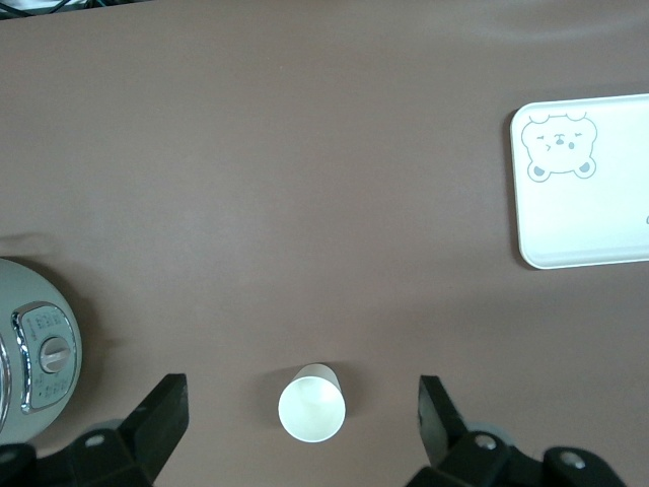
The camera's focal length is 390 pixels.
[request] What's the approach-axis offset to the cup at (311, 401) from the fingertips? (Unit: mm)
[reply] 279 mm from the fingertips.
